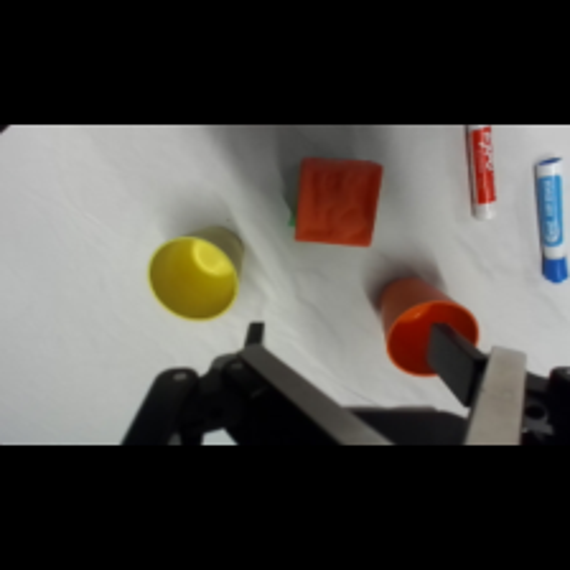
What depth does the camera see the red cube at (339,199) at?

21cm

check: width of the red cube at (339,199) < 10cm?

yes

